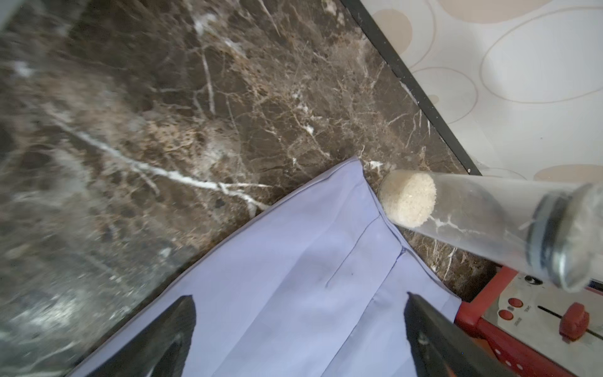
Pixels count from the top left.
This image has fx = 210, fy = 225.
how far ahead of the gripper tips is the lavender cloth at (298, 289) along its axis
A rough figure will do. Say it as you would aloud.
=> Nine centimetres
